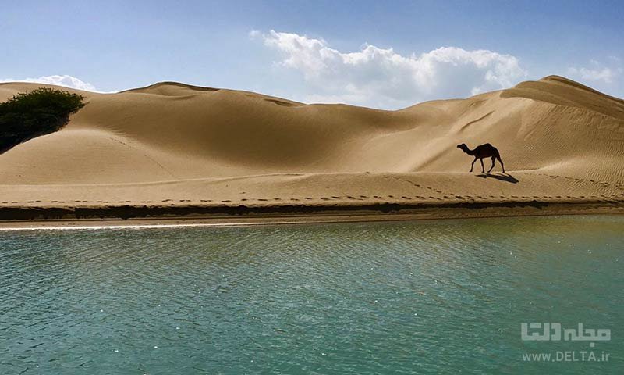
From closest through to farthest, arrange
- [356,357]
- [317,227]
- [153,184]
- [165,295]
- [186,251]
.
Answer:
1. [356,357]
2. [165,295]
3. [186,251]
4. [317,227]
5. [153,184]

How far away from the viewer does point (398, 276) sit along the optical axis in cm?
1127

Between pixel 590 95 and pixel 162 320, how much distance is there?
1929 inches

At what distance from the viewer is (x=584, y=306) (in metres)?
8.95

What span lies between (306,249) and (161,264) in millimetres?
3862

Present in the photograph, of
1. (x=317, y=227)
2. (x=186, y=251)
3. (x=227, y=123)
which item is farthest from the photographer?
(x=227, y=123)

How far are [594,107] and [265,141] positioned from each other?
2747 cm

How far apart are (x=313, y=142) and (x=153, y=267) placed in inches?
1481

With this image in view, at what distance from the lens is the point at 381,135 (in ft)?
167

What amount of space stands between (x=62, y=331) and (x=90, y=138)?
35.5 meters

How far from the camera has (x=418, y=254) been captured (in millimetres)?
13797

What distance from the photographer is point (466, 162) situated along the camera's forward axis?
35.5 metres

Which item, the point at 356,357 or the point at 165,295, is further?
the point at 165,295

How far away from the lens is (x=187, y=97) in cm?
5641

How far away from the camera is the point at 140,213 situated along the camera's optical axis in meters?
21.7

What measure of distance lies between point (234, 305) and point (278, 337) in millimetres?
1857

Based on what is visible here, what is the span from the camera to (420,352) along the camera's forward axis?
7.18m

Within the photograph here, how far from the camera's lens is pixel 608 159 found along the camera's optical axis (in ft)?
106

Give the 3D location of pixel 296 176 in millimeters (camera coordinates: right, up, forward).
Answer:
(-797, 564, 27141)

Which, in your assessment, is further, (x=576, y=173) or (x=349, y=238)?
(x=576, y=173)

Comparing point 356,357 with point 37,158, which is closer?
point 356,357

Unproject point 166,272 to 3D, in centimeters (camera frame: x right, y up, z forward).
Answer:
(-324, -189, 1214)

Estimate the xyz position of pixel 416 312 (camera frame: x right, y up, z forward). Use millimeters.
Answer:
(1692, -2021, 8844)
